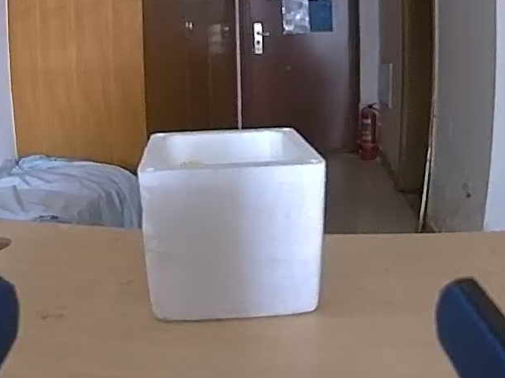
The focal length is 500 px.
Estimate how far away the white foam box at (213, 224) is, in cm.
46.4
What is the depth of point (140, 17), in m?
1.790
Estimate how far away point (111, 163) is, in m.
1.918
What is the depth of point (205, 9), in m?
2.896
